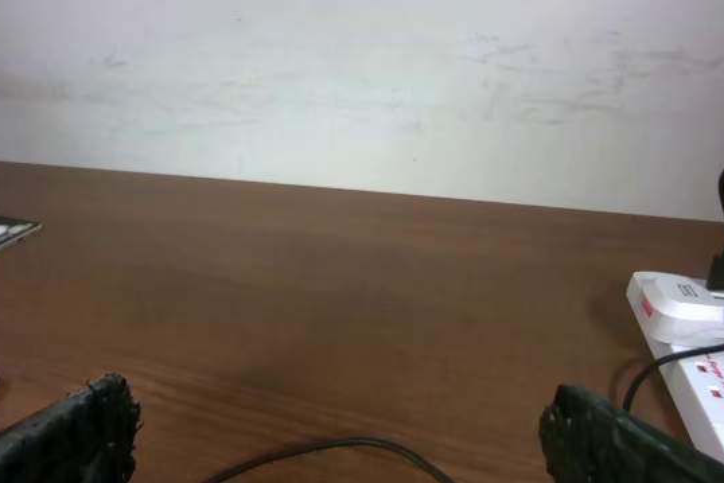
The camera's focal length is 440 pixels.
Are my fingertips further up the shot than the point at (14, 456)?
yes
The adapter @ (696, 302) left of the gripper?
no
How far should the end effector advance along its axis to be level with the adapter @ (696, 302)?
approximately 19.0 cm
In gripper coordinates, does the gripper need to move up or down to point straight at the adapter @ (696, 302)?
down
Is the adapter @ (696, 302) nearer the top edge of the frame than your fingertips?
yes
